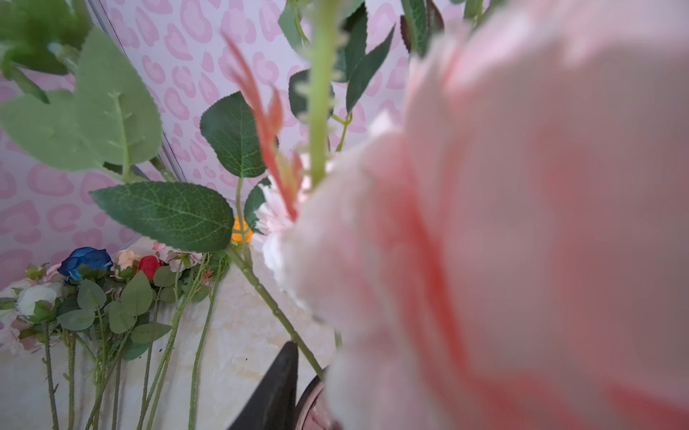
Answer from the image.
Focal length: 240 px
Along the camera's viewing axis, point [274, 77] is 495 mm out.
Measured from the camera, point [90, 274] is 426 mm away.
The camera is separated from point [123, 357] by 383 mm.
Of point [122, 80] and point [410, 386], the one farther from the camera is point [122, 80].
The 3D distance between point [122, 80] and point [211, 274] comes to 459 mm.
The distance between the lens and point [211, 274] is 491 mm.
From point [198, 29] to point [274, 77] it is 173 mm.
